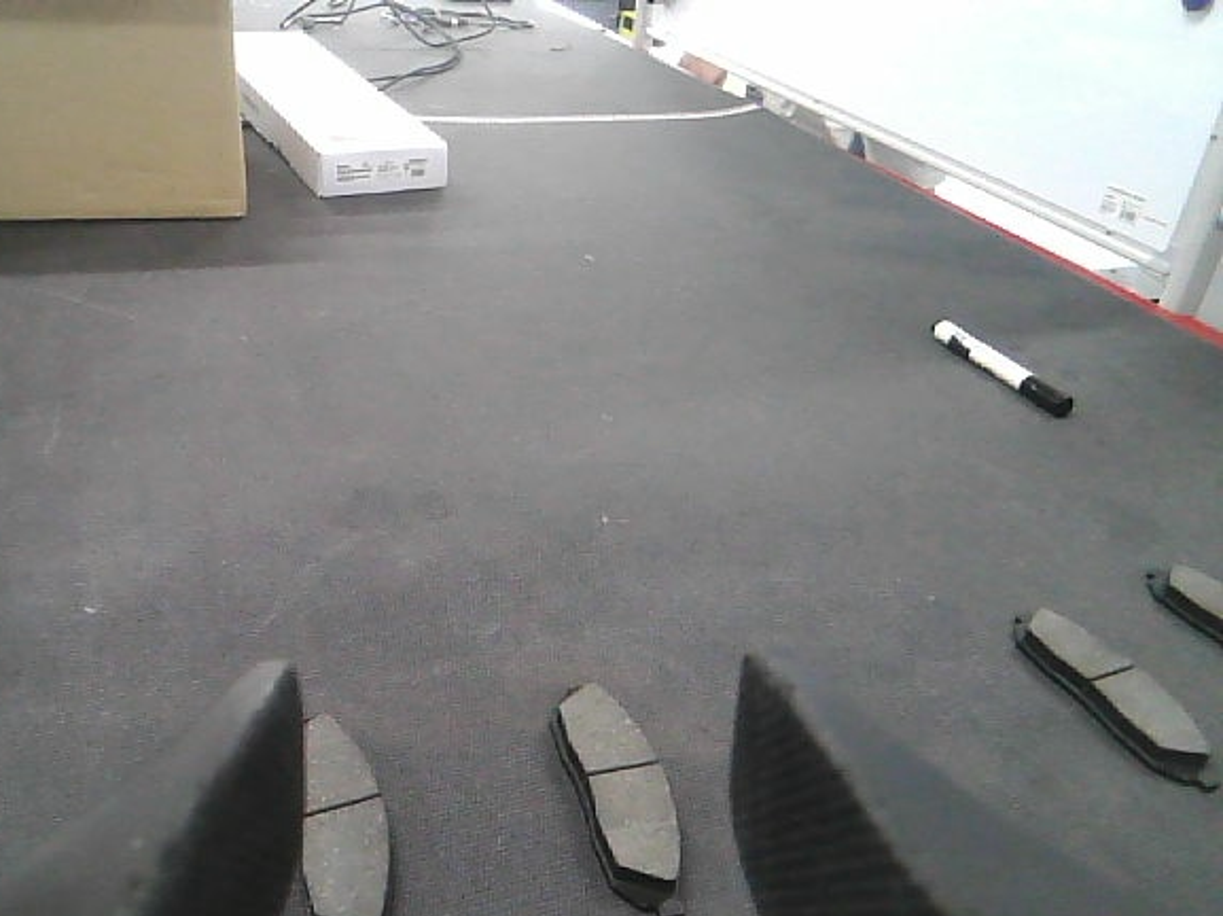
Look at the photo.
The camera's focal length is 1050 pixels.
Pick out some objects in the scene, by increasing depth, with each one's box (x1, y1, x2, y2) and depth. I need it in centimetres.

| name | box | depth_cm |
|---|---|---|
| gray brake pad | [1013, 609, 1219, 791] | 49.0 |
| gray brake pad | [1147, 564, 1223, 642] | 56.0 |
| black and white marker | [933, 320, 1075, 418] | 83.9 |
| whiteboard | [663, 0, 1223, 252] | 100.7 |
| long white box | [235, 32, 447, 197] | 107.8 |

